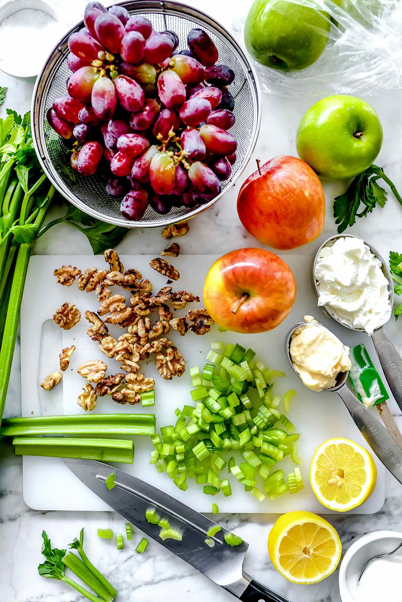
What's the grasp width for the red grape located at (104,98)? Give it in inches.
0.7
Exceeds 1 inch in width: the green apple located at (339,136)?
Yep
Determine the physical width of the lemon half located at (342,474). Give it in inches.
2.3
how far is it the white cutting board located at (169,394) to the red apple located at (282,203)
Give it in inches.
8.1
